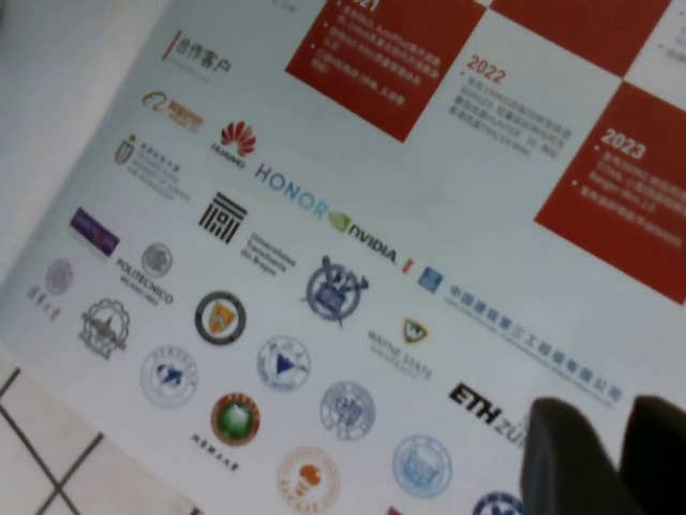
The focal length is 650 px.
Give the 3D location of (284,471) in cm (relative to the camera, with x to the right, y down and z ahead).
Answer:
(-1.8, 6.4, 20.9)

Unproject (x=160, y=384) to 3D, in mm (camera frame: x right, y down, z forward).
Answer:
(-61, 38, 220)

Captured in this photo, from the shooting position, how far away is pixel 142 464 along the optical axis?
0.22m

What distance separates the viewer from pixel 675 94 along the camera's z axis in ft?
0.64

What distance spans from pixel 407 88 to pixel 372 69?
1.4cm

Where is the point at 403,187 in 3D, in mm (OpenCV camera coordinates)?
(20, -27, 208)

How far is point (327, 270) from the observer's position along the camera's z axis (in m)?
0.21

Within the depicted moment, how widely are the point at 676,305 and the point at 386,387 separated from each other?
0.09 metres

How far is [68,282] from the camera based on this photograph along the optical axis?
9.20 inches

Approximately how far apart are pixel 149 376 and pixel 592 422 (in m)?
0.14

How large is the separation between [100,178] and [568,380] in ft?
0.56

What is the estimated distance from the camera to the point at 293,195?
215mm

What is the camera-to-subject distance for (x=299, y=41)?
0.22 metres

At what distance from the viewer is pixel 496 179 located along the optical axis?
20.2cm

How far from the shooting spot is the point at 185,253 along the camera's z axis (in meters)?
0.22

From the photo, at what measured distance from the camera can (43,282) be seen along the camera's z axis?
9.32 inches

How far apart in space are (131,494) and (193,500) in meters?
0.03

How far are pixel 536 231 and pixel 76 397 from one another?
0.547 feet
